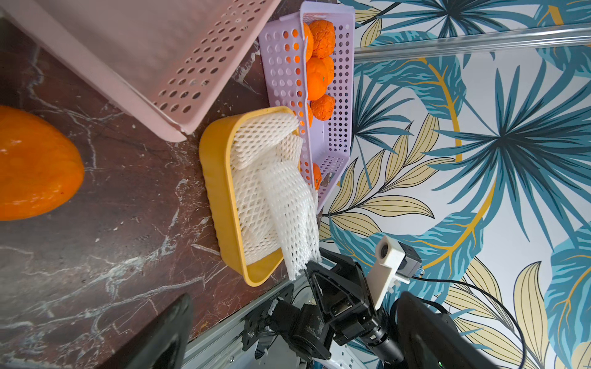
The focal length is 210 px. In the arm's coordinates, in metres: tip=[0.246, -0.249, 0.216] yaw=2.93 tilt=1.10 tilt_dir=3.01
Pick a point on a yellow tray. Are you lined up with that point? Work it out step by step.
Yellow tray: pixel (217, 192)
Where the gripper would land if lowered straight down: (88, 204)
Offset right in the picture: about 0.103 m
Offset up in the picture: about -0.024 m, ignoring height (the point only appears above the landing spot because of the viewpoint)
Picture right, in the arm's axes = (cos(yaw), sin(yaw)) = (cos(2.93), sin(2.93)) = (-0.978, 0.210)
Picture up, in the arm's axes = (-sin(yaw), cos(yaw)) = (-0.210, -0.978)
Move = offset right * picture right + offset up * picture up = 0.103 * (-0.978, 0.210) + (-0.024) * (-0.210, -0.978) = (-0.096, 0.045) m
Goal = tip + move = (0.246, -0.249) + (-0.096, 0.045) = (0.150, -0.204) m
Distance to move = sqrt((-0.096)^2 + 0.045^2) = 0.106 m
Lined up (within 0.02 m)? 0.106 >= 0.02, so no
